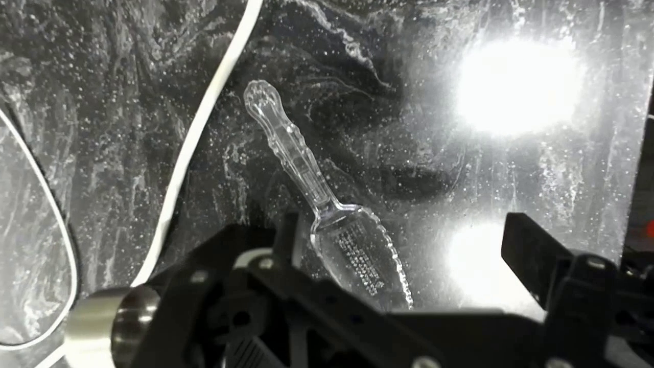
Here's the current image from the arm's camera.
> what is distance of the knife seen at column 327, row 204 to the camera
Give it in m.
~0.290 m
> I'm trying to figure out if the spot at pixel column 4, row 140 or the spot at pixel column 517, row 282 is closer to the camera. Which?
the spot at pixel column 517, row 282
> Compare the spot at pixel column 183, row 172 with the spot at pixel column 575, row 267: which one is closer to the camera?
the spot at pixel column 575, row 267
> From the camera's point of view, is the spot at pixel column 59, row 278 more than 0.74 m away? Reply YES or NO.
NO
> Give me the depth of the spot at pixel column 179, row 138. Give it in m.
~0.297 m
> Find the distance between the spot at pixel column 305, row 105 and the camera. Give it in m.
~0.276 m
